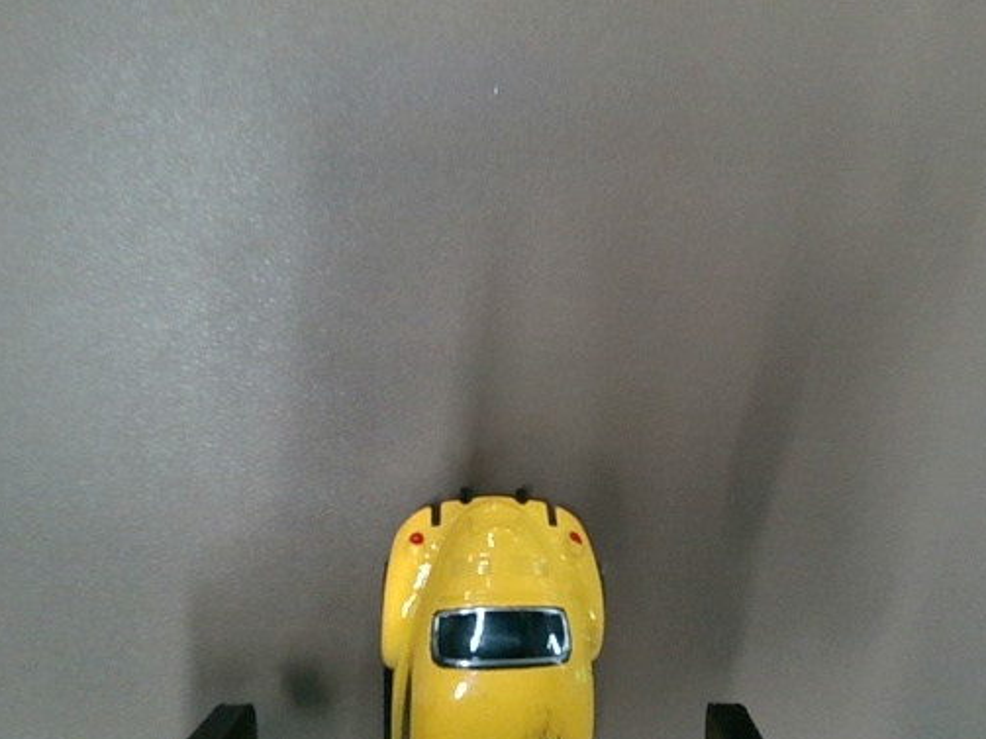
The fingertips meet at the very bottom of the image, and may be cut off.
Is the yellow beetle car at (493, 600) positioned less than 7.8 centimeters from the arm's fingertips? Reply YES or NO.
YES.

